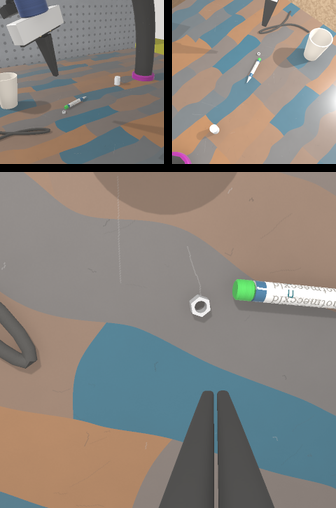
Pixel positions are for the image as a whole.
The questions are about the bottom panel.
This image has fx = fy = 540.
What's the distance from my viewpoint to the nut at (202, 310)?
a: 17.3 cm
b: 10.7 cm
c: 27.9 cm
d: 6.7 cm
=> c
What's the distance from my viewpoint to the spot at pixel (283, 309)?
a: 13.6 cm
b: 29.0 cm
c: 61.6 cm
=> b
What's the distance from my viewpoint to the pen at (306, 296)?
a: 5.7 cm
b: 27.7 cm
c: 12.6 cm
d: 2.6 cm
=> b
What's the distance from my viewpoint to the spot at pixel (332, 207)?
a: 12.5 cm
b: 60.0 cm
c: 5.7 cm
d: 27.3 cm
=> d
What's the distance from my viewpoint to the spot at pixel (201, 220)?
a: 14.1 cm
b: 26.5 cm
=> b
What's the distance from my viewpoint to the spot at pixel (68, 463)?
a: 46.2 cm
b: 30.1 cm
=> b
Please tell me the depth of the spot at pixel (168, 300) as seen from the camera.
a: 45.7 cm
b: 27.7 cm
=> b
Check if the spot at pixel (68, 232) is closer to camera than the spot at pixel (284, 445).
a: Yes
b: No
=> a
